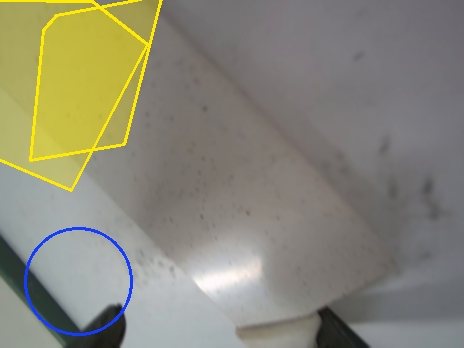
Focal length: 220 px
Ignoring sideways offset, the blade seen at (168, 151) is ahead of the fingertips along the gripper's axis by 1.3 cm.
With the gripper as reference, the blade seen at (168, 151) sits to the left.
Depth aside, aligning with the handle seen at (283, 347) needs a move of 2.8 cm right and 0.1 cm down.
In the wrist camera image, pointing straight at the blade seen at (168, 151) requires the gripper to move up.
